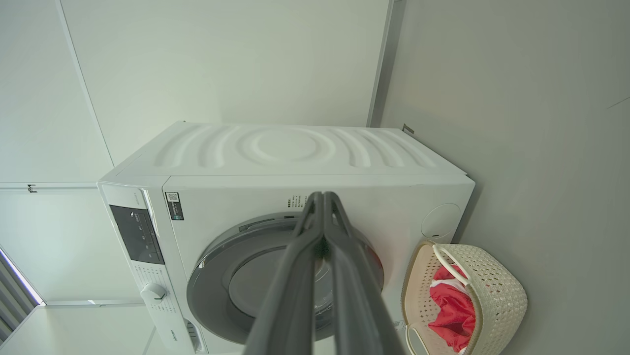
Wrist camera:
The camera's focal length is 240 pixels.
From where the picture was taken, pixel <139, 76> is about 84.2 centimetres away.
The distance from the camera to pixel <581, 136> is 31.9 centimetres.
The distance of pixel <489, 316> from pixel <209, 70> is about 106.0 centimetres.
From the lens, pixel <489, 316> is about 37.6 centimetres away.
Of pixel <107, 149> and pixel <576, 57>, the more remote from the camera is pixel <107, 149>.
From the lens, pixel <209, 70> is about 87.9 centimetres away.
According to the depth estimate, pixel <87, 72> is 80.7 centimetres from the camera.
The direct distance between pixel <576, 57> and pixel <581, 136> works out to 11.3 centimetres.
